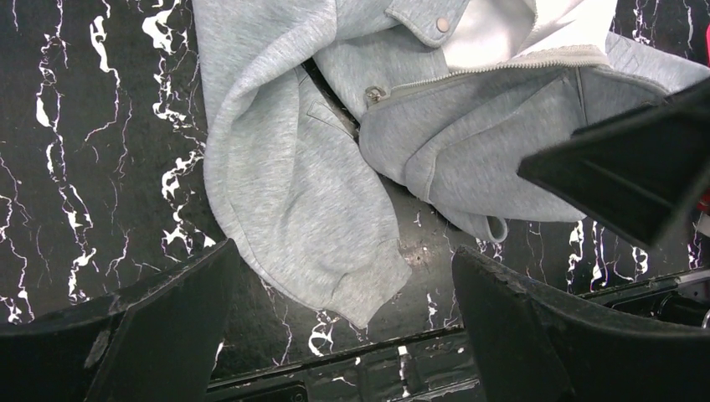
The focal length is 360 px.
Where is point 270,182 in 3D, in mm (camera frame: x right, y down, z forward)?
(-74, -21, 340)

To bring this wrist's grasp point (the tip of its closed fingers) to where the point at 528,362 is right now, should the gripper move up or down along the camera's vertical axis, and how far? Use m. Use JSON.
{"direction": "down", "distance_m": 0.020}

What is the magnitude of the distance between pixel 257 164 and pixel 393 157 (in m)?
0.133

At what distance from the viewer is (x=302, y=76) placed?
14.39 inches

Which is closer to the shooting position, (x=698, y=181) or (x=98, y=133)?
(x=698, y=181)

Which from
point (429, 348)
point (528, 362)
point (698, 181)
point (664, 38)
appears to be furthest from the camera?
point (664, 38)

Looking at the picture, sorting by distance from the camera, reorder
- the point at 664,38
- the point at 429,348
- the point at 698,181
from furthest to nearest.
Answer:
the point at 664,38, the point at 429,348, the point at 698,181

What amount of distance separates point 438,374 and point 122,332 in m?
0.425

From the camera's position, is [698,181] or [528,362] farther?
[698,181]

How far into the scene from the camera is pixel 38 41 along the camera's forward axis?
32.6 cm

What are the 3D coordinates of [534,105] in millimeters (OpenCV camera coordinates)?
(151, -81, 291)

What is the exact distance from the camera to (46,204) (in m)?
0.330

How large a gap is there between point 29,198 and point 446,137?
0.383m

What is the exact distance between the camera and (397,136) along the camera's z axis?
341 mm

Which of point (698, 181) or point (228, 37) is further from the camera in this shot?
point (228, 37)

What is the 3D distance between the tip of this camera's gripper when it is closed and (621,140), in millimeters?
141

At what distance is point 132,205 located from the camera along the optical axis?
34.7cm

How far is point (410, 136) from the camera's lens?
335 mm

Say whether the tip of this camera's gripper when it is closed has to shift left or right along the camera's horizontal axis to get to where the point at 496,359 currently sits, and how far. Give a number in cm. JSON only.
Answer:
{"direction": "right", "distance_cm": 4.6}

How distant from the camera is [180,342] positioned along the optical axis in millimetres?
99

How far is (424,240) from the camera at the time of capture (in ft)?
1.375

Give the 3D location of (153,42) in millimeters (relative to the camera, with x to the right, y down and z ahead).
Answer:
(-190, -158, 348)

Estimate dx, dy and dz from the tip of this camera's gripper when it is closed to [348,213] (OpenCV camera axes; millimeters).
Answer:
(3, -9, 231)

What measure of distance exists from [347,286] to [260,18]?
268 millimetres

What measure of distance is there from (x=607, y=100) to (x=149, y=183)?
0.402 meters

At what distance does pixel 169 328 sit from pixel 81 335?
1.25 inches

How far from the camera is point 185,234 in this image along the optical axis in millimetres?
359
